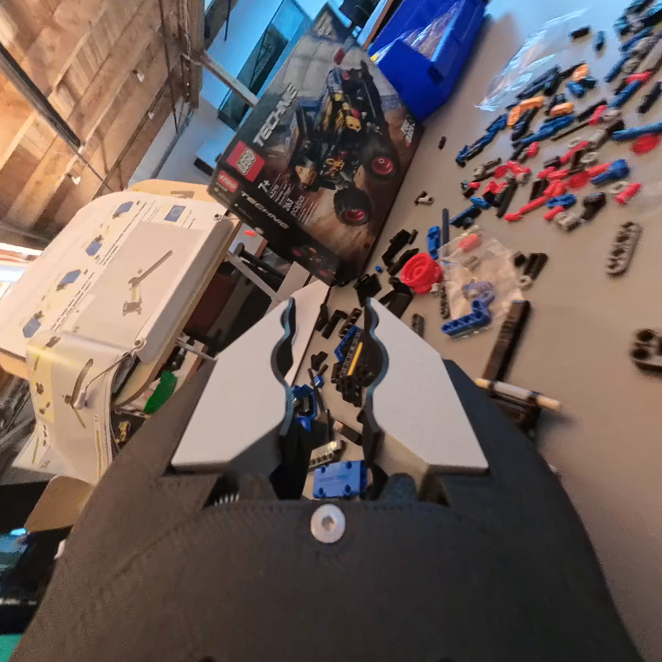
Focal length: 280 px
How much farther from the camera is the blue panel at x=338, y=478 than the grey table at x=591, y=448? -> About 10 centimetres.
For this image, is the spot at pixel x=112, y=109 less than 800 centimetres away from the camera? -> Yes.
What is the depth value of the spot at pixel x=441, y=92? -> About 38 centimetres.
